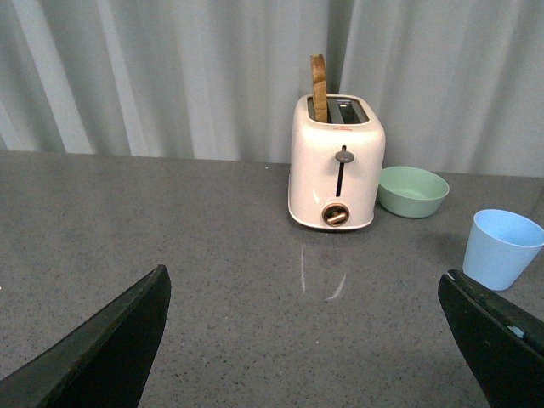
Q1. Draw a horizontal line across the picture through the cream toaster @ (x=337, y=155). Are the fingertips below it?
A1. Yes.

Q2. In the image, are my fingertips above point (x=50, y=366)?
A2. Yes.

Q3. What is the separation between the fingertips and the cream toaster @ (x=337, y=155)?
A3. 35.6 centimeters.

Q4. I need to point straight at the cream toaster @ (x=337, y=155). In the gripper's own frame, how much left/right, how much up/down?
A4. 7.6 centimeters to the right, then 9.0 centimeters down.

